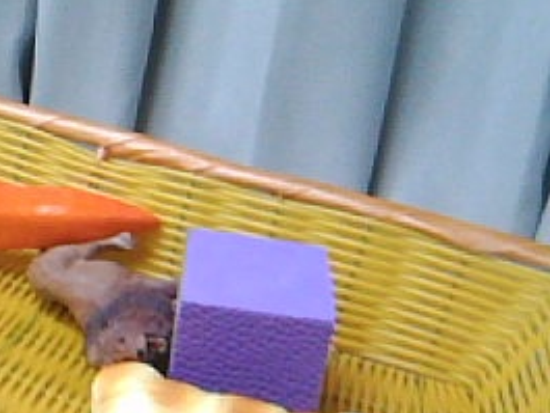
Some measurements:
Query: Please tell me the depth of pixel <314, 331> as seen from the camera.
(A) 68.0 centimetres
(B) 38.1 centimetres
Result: B
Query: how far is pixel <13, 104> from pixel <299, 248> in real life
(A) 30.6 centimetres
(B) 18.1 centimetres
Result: B
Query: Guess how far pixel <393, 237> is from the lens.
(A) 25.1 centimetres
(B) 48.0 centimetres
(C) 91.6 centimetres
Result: B
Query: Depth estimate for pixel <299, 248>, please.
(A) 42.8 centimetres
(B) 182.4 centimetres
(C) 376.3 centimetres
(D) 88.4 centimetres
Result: A
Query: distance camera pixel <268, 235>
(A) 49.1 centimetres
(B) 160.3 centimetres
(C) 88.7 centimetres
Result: A
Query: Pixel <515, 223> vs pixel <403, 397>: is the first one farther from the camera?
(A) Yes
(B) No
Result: A
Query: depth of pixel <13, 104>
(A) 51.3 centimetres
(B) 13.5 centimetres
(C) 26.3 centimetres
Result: A
